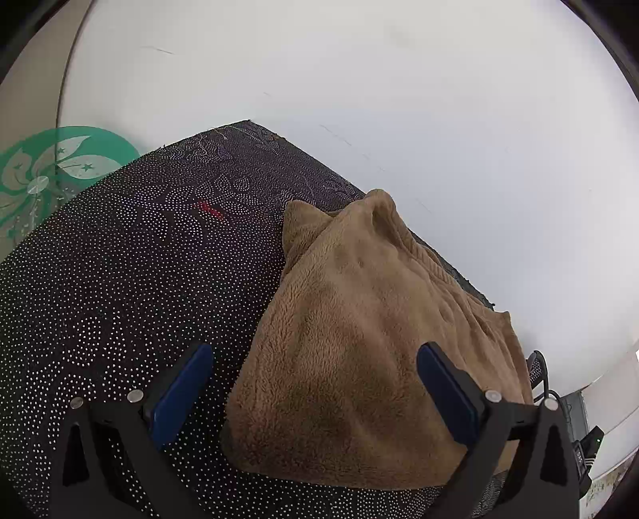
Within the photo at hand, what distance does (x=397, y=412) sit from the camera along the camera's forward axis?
0.100 metres

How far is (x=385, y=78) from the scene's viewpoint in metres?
0.316

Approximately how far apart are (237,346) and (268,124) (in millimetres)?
421

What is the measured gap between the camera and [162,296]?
11.2cm

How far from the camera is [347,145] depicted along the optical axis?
0.405m

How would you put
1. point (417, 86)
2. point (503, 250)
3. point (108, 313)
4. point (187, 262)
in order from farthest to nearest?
point (503, 250), point (417, 86), point (187, 262), point (108, 313)

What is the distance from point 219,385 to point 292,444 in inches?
1.75

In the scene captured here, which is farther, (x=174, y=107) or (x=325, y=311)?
(x=174, y=107)

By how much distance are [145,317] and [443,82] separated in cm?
51.7

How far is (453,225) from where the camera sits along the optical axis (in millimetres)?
460

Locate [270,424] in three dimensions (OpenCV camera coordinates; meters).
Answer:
(-0.017, 0.060, 0.084)

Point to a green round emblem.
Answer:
(52,168)

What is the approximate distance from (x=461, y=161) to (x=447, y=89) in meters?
0.146

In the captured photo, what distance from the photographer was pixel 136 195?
0.137 meters

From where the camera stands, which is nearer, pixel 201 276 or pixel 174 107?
pixel 201 276

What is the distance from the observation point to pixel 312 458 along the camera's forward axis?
8.1 cm

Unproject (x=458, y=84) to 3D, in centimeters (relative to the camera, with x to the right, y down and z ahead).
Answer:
(25.9, -34.2, 28.8)

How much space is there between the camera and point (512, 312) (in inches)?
22.09
